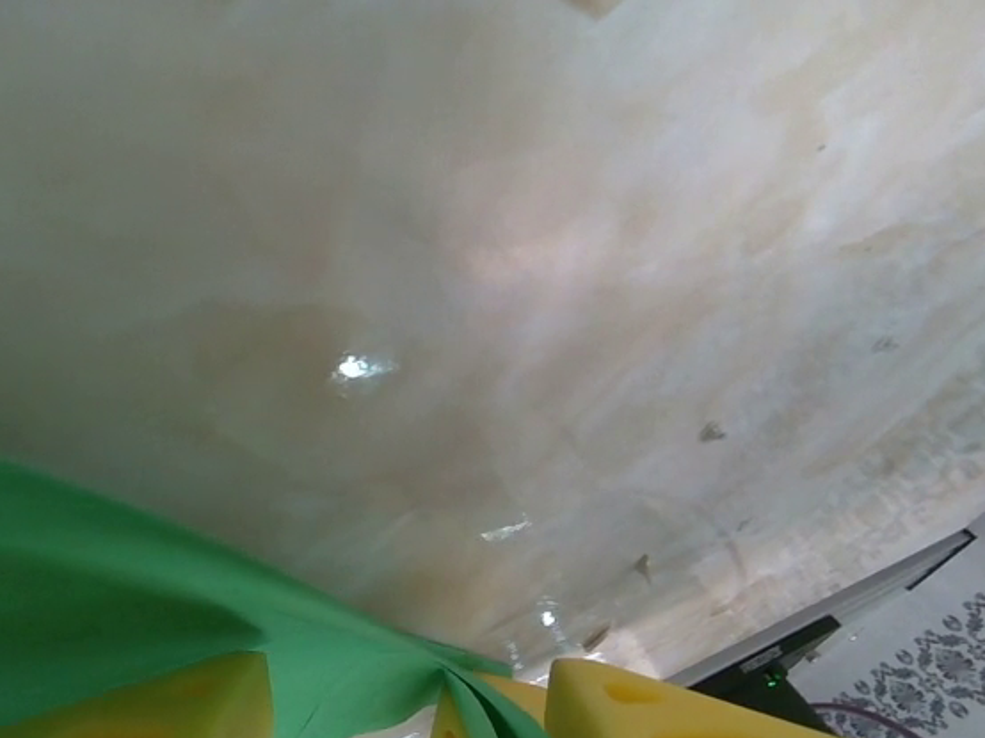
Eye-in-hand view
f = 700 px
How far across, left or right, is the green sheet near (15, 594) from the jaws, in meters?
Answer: Left by 0.045 meters
